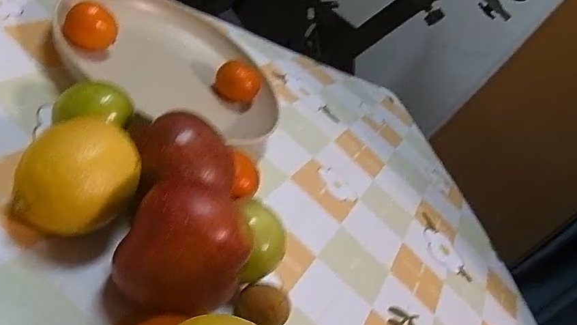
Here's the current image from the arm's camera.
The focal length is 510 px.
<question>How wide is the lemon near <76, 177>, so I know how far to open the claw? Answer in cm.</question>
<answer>5.5 cm.</answer>
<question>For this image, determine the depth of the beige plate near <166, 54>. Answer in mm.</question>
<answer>415 mm.</answer>
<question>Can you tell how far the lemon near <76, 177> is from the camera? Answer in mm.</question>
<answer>221 mm.</answer>
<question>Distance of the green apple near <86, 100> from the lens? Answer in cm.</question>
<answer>26.9 cm.</answer>
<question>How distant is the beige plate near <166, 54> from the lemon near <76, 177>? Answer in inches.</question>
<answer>9.1 in.</answer>
